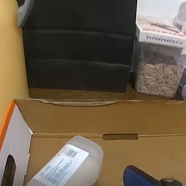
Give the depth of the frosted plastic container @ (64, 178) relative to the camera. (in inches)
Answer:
7.2 inches.
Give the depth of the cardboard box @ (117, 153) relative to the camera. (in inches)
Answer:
11.8 inches.
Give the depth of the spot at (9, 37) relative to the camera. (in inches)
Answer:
11.1 inches.
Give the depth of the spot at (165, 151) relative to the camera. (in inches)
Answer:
12.3 inches.
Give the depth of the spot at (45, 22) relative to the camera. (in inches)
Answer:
15.4 inches.
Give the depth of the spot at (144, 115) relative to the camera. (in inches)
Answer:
12.3 inches.
